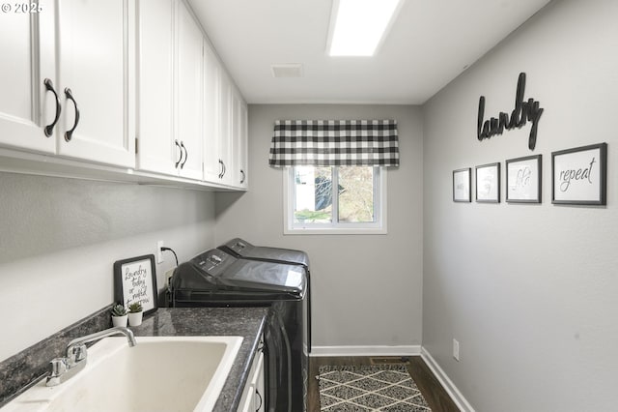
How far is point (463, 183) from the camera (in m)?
2.592
